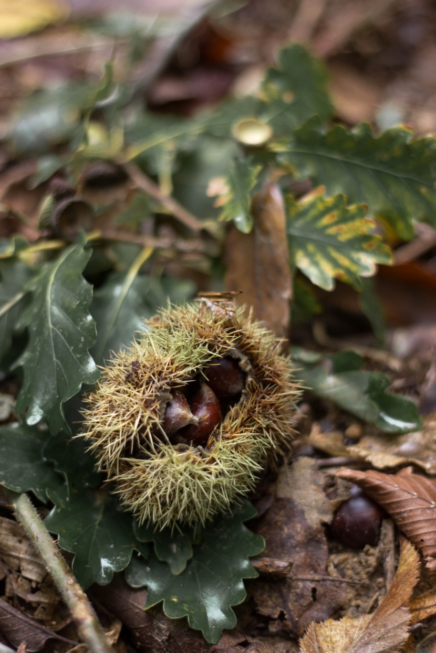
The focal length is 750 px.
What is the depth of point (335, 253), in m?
0.293
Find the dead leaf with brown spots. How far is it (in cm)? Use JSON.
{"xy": [300, 550], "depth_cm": 25.5}
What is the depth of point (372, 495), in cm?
25.9
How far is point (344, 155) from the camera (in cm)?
31.4
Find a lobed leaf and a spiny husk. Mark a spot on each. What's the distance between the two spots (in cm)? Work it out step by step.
Lobed leaf: at (58, 340), depth ~ 26.0 cm
Spiny husk: at (148, 396), depth ~ 23.1 cm
Difference across the image ~ 3.8 cm
Depth difference = 26.0 - 23.1 = 2.9 cm
Straight-line distance = sqrt(difference across the image**2 + depth difference**2) = sqrt(3.8**2 + 2.9**2) = 4.8 cm
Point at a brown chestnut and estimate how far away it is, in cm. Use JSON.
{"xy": [203, 416], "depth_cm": 23.7}
